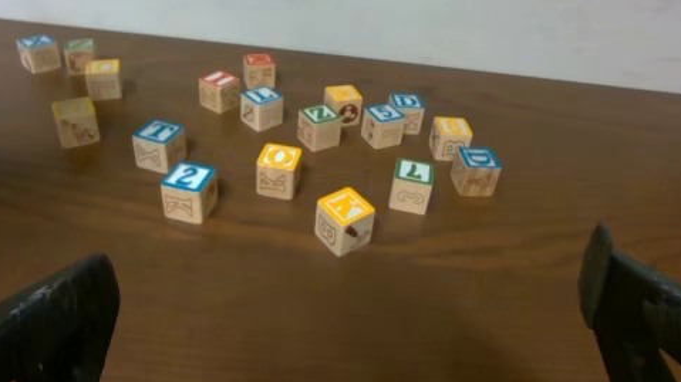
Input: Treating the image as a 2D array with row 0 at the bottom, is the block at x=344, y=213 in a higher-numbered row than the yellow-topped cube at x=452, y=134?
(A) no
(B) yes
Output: (A) no
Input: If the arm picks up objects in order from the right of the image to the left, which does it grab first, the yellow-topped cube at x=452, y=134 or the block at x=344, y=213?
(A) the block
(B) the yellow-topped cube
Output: (B) the yellow-topped cube
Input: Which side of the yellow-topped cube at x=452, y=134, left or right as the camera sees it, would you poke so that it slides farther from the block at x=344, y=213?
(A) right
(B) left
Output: (B) left
